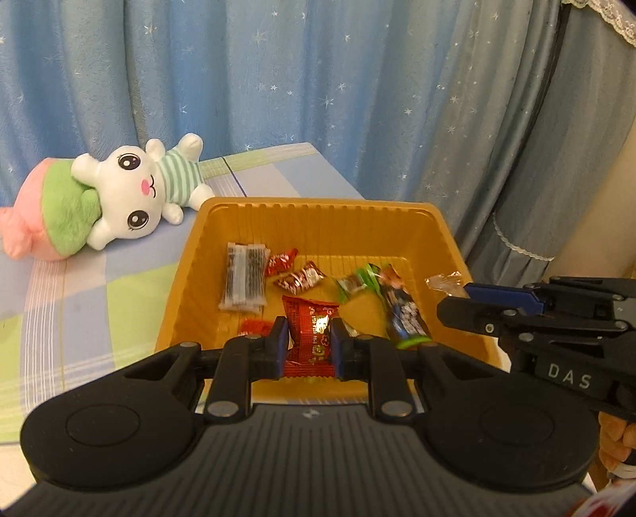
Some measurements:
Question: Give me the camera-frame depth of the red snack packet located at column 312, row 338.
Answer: 5.7 inches

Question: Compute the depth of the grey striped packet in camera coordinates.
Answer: 11.6 inches

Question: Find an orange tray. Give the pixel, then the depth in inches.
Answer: column 318, row 211, 12.8 inches

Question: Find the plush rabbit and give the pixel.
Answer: column 135, row 191

